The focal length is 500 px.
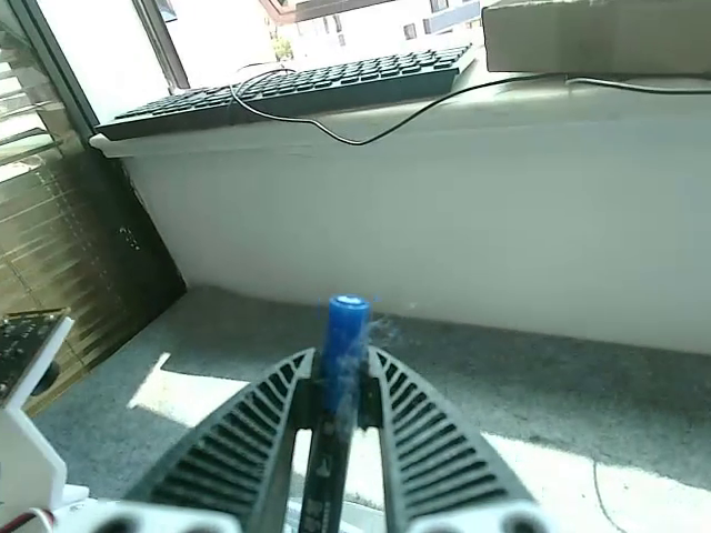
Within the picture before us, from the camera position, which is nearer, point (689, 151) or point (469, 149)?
point (689, 151)

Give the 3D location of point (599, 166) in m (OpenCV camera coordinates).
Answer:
(0.192, -0.084, 0.417)

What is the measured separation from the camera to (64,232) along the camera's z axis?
697mm

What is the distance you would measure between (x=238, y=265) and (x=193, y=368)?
16.3cm

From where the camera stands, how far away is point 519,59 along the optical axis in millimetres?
402

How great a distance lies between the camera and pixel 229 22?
855mm

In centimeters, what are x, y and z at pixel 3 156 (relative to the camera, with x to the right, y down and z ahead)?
(-45.7, -14.0, 62.7)

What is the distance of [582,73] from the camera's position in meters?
0.376

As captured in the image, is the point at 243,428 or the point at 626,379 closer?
the point at 243,428

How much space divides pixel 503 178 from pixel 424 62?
127 mm

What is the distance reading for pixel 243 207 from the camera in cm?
65.7

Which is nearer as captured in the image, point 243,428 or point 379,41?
point 243,428

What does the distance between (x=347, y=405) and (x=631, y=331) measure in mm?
467

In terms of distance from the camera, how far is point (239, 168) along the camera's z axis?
61.7 centimetres

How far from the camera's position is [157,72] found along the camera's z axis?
75.1cm

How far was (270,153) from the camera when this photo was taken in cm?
58.0

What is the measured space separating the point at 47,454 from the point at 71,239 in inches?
24.71
